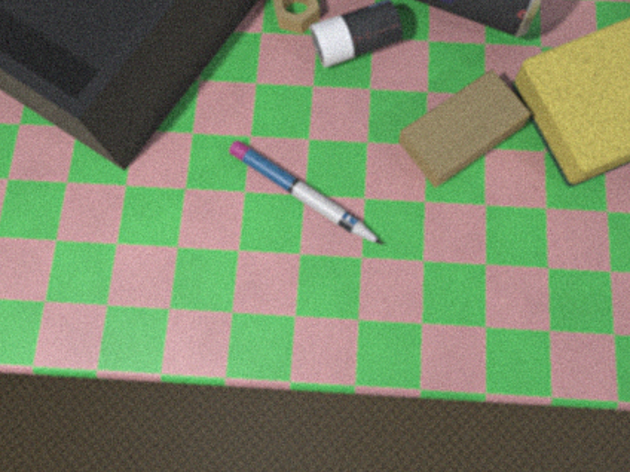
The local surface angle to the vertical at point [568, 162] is 0 deg.
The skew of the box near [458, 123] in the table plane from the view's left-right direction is 35 deg.
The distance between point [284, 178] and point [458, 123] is 103 mm.
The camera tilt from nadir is 14 deg.
